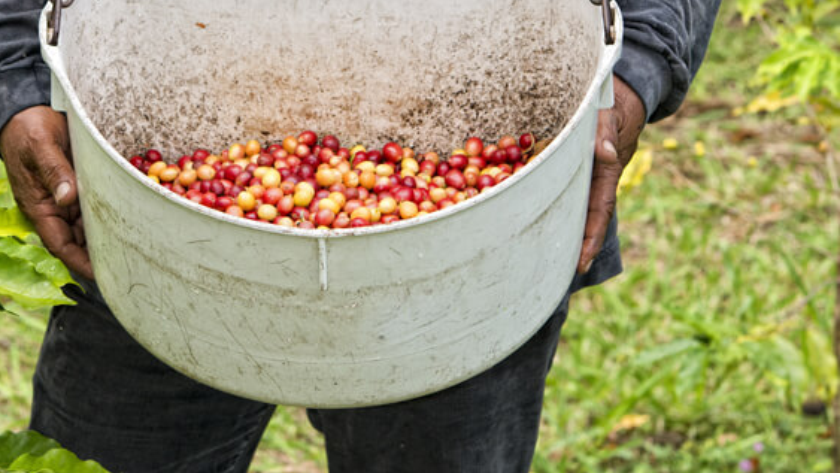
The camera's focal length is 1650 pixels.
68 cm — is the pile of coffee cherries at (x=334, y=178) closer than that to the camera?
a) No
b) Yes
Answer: a
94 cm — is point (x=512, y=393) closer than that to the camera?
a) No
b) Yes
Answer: a
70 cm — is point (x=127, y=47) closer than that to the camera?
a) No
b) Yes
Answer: a
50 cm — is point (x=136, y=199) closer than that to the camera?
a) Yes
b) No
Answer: b
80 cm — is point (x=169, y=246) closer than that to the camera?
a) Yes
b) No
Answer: b
